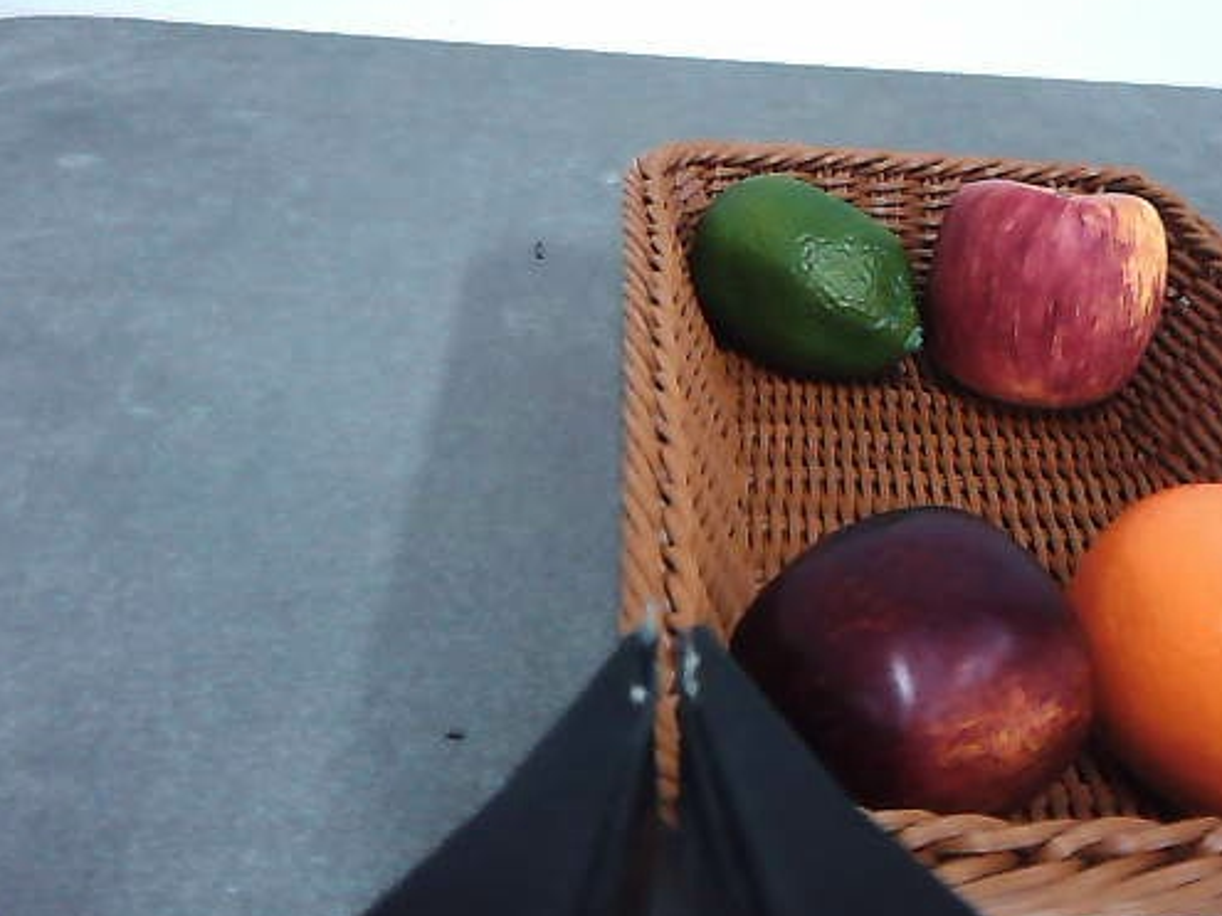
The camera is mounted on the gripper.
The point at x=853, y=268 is 5.5 centimetres above the table.
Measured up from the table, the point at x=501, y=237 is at 0.0 centimetres.
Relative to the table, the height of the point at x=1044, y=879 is 6.6 centimetres.
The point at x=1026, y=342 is 4.7 centimetres above the table.
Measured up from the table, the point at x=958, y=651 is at 6.7 centimetres.
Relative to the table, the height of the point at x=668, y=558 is 6.4 centimetres.
